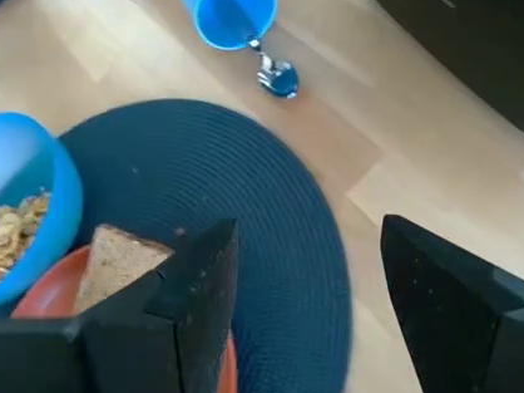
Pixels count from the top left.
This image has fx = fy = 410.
[request] Move the brown toast slice, not the camera: which way, horizontally, gets it centred in the image?
[reply] right
[request] Tell me if the light-blue cup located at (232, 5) is up or down from the brown toast slice in this photo.
[reply] up
[request] Looking across the image horizontally, which side of the light-blue cup are the gripper fingers on?
[reply] right
